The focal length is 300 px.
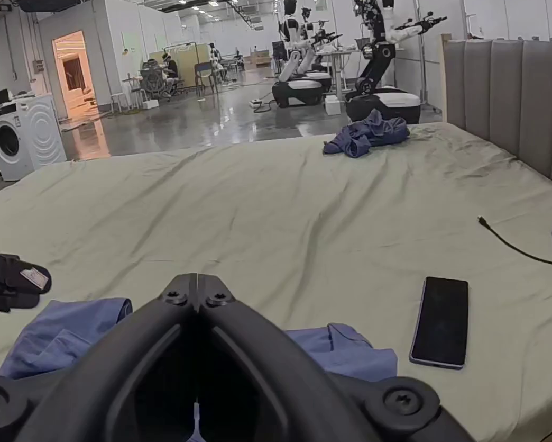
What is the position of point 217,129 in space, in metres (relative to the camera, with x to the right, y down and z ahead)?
(-0.700, -1.116, 3.510)

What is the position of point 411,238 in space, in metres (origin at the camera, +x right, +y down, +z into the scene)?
(0.261, 0.043, 0.556)

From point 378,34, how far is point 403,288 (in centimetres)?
266.7

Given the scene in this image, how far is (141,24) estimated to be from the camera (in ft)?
20.471

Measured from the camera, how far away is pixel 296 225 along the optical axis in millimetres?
637

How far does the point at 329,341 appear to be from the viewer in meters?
0.368

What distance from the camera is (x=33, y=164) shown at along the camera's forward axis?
225.6cm

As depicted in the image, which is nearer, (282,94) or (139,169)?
(139,169)

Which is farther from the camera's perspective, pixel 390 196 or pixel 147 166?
pixel 147 166

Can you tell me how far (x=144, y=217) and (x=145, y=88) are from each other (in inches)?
261.08

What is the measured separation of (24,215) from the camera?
2.360ft

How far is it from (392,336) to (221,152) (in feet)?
3.067

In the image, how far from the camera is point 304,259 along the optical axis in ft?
1.770

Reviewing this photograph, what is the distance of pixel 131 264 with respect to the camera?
20.92 inches

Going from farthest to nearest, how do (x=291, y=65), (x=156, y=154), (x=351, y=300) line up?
(x=291, y=65)
(x=156, y=154)
(x=351, y=300)

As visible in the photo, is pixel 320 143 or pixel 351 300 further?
pixel 320 143

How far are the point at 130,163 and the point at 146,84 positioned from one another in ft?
19.992

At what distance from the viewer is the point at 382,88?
106.44 inches

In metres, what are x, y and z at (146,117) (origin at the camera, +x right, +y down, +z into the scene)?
(-2.310, -1.838, 4.831)

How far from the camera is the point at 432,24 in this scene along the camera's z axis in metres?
2.047

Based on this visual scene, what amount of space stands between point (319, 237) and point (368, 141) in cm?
53.8

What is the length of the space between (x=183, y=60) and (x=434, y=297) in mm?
7614

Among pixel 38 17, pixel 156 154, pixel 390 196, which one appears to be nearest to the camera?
pixel 390 196
